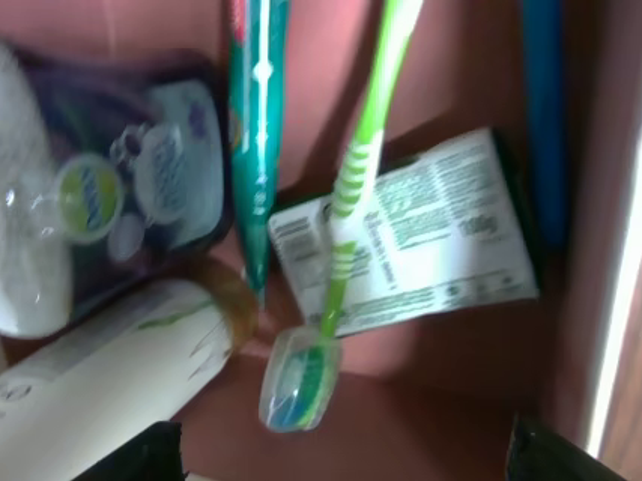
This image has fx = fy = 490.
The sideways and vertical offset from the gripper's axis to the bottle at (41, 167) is 6.9 centimeters left and 4.3 centimeters up.
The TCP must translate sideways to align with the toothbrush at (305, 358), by 0.9 centimeters left.
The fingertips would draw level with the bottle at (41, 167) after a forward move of 4.4 centimeters.
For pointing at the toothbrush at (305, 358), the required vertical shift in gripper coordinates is down.
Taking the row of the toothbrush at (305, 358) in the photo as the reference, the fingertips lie below it.
